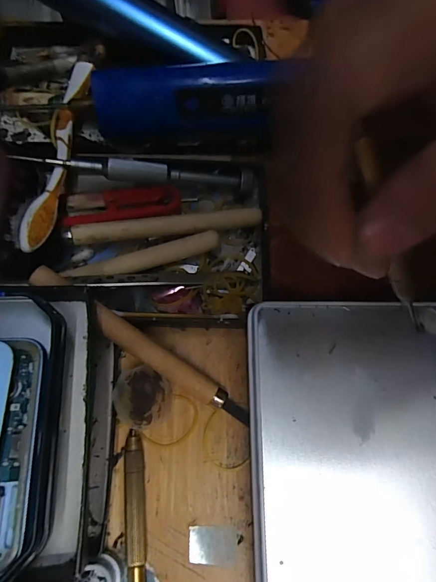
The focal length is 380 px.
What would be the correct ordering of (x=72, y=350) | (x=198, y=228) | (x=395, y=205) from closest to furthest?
(x=395, y=205)
(x=72, y=350)
(x=198, y=228)

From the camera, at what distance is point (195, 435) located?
18.3 cm

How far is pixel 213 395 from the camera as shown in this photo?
179mm

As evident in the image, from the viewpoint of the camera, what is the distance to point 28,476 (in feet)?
0.40

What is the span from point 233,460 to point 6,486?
97 millimetres

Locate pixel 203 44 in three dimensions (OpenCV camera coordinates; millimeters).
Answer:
(-8, -147, 225)

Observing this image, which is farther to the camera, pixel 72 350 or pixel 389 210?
pixel 72 350

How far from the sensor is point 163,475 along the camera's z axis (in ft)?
0.57

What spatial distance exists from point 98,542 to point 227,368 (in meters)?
0.09

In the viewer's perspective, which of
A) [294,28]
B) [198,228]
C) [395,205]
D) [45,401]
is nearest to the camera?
[395,205]

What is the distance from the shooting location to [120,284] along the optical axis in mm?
192

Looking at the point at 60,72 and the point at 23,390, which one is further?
the point at 60,72

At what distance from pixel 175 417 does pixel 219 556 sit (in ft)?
0.20

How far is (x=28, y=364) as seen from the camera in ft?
0.45

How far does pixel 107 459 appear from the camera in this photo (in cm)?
17.6

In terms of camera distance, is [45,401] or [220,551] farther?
[220,551]

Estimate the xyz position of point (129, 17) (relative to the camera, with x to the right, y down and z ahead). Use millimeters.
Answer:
(-51, -158, 217)

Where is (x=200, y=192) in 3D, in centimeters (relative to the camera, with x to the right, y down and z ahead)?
(-1.1, -5.9, 22.6)

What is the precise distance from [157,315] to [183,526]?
97 mm

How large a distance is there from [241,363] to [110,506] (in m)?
0.09

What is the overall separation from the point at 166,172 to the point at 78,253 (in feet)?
0.22

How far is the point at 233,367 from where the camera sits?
0.641 feet

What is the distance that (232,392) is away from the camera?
190 millimetres
